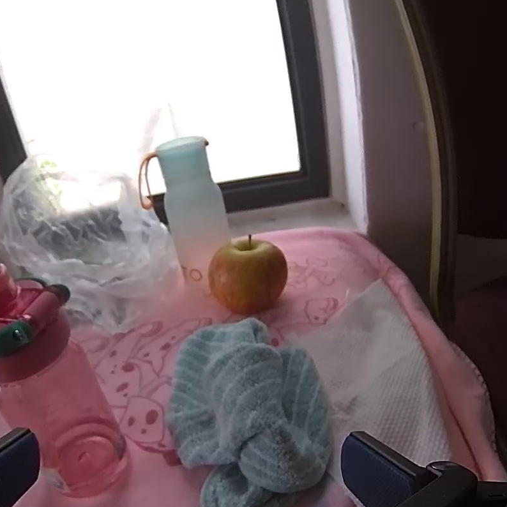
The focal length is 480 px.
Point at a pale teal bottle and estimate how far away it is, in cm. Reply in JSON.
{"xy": [196, 216], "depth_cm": 50.0}
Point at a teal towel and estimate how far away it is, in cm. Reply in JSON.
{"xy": [249, 409], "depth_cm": 27.7}
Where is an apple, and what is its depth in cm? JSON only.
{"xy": [246, 268], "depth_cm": 45.7}
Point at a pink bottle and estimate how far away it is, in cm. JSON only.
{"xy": [40, 380], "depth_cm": 27.8}
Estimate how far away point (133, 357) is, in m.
0.470
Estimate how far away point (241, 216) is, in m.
0.692
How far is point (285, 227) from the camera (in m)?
0.649
